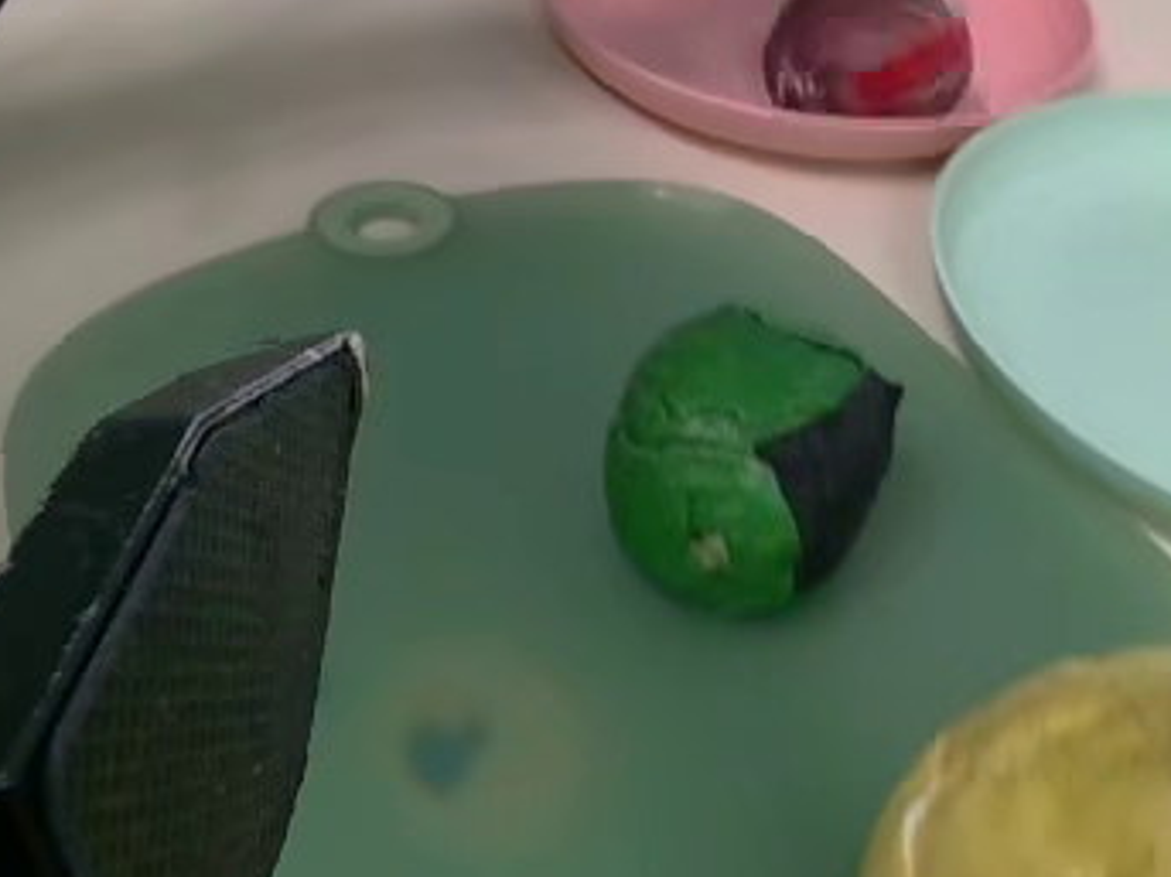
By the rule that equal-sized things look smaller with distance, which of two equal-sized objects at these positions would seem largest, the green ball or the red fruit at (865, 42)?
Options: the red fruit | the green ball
the green ball
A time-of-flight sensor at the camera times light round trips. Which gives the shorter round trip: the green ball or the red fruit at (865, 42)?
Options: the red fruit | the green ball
the green ball
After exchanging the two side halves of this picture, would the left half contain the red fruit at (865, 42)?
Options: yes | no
yes
